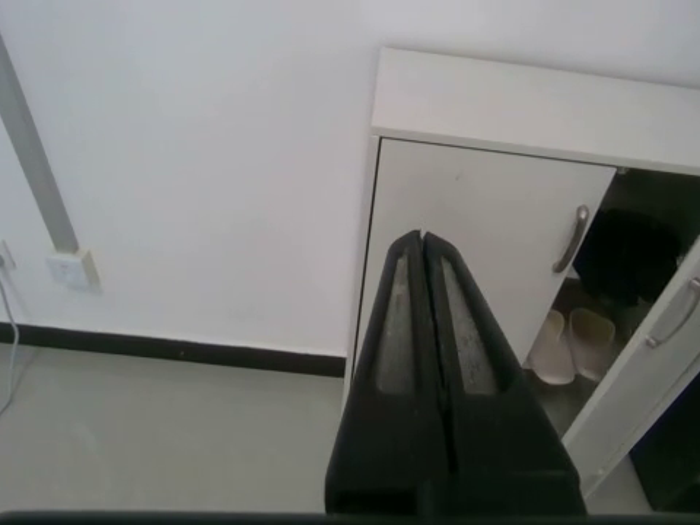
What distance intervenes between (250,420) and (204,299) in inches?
7.05

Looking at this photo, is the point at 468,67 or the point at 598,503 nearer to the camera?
the point at 468,67

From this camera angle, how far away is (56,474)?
1.992 ft

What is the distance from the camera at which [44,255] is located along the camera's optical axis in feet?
2.035

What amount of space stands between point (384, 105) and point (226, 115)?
0.235 metres

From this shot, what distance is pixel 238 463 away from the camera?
24.59 inches

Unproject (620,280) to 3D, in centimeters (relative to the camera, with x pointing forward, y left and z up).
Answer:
(41.8, -24.9, -1.7)

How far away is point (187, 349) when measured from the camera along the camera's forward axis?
0.707m

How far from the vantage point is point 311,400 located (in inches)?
27.22

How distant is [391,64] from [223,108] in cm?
18.5

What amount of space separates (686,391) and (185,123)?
653 millimetres

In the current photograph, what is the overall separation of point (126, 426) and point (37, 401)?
133mm

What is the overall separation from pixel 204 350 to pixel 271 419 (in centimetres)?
14.2

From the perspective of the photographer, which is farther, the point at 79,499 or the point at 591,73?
the point at 79,499

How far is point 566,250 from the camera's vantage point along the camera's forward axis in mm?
337

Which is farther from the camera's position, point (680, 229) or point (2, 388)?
point (2, 388)

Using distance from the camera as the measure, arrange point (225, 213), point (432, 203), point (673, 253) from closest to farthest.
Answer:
point (432, 203), point (673, 253), point (225, 213)

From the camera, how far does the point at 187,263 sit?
24.12 inches

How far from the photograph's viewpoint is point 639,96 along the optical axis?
1.279 ft

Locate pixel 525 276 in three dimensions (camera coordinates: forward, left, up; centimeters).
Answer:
(35.5, -13.5, -1.1)

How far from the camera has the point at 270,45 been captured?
0.444 metres

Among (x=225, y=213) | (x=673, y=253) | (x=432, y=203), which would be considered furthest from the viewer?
(x=225, y=213)

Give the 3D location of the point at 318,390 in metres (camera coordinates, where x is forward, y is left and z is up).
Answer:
(0.703, 0.045, -0.188)
